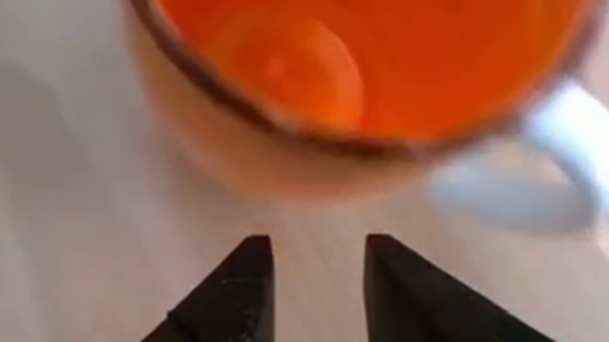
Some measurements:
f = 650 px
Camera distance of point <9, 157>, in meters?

0.185 m

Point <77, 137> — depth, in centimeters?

19.0 cm

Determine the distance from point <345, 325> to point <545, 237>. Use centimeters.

7.2 cm

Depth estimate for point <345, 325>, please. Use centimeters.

19.5 cm

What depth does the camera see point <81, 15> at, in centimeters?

19.9 cm

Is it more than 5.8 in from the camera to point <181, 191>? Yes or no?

yes

